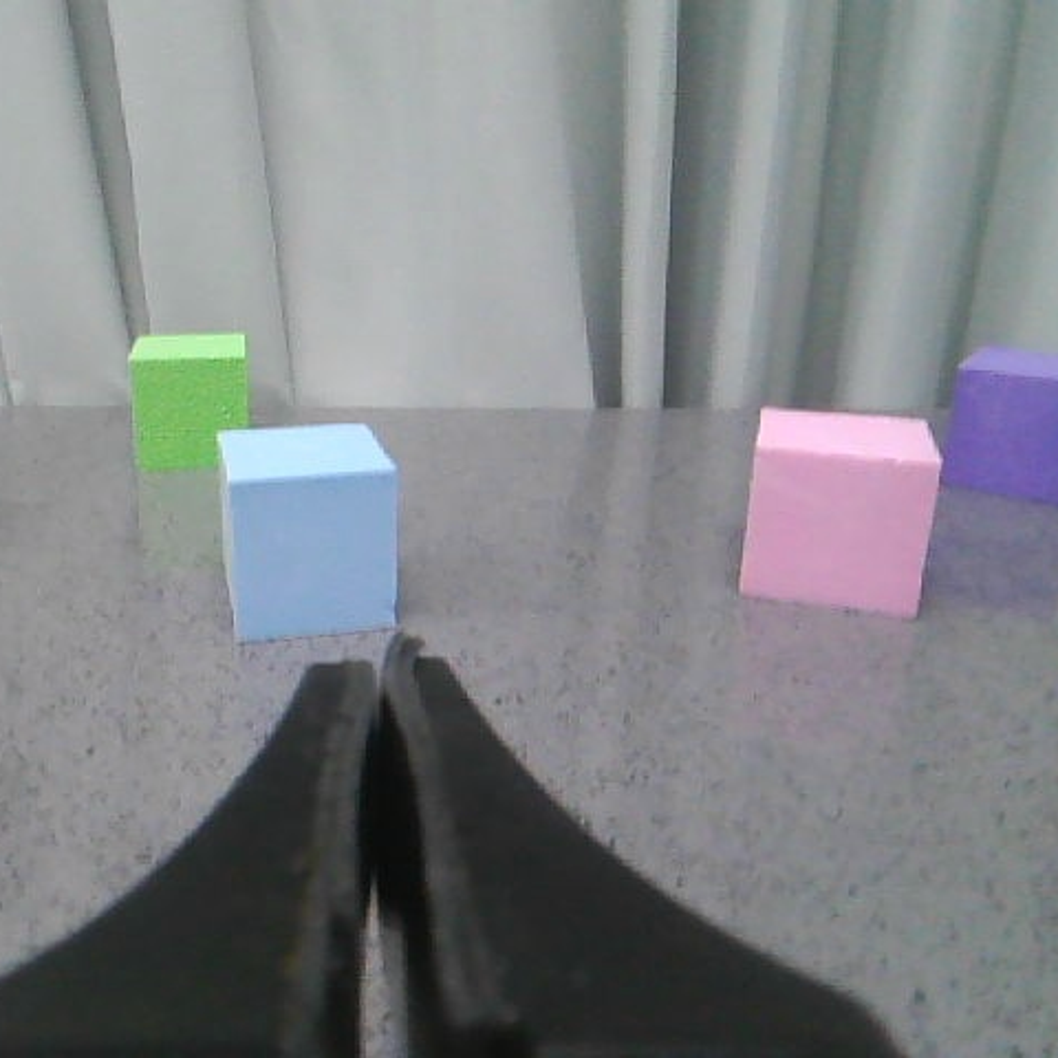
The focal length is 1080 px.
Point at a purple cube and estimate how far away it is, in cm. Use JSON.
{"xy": [1012, 441], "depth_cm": 52.2}
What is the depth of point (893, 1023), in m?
0.23
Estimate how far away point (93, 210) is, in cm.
67.0
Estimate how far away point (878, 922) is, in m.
0.25
